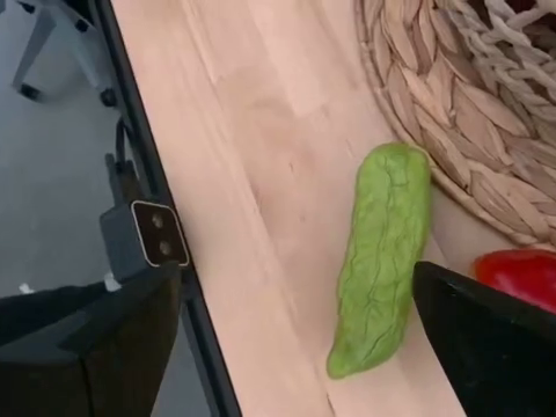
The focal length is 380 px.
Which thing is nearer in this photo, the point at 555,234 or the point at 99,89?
the point at 555,234

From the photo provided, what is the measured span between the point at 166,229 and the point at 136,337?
0.17 m

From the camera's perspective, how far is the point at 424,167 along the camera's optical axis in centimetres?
19.3

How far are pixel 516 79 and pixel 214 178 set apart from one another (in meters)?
0.18

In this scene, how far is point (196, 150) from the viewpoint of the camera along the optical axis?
0.884ft

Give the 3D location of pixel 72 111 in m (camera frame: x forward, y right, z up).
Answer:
(1.341, -0.750, 0.353)

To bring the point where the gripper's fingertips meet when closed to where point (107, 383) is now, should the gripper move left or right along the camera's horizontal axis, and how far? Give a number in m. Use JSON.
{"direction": "left", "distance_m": 0.038}

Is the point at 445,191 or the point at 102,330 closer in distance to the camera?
the point at 102,330

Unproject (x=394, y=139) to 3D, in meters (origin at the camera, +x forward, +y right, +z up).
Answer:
(0.233, 0.072, 0.043)

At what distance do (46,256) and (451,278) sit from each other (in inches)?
57.95

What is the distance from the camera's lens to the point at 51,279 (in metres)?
1.26

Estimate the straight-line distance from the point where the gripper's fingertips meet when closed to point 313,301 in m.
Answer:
0.13

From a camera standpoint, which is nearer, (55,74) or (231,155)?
(231,155)

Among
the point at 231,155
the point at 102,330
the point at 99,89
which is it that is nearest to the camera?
the point at 102,330

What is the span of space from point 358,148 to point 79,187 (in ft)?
4.23

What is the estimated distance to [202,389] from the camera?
0.24 m

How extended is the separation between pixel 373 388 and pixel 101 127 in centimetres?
133.3

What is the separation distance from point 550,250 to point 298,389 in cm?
16.0

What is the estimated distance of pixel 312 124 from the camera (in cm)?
24.9

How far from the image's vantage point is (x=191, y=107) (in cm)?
27.5

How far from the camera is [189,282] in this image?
0.26 m

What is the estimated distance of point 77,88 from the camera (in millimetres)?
1349

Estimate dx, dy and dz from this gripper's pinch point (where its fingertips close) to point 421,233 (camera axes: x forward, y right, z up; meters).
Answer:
(0.080, 0.064, 0.007)

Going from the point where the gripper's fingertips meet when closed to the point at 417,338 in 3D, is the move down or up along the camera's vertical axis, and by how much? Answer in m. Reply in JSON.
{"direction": "down", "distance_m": 0.056}

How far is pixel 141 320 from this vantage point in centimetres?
7.8

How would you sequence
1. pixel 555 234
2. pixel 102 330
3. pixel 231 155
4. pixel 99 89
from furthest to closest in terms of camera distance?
pixel 99 89, pixel 231 155, pixel 555 234, pixel 102 330

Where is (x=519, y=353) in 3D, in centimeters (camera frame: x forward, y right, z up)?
(6.9, 4.4, -2.7)
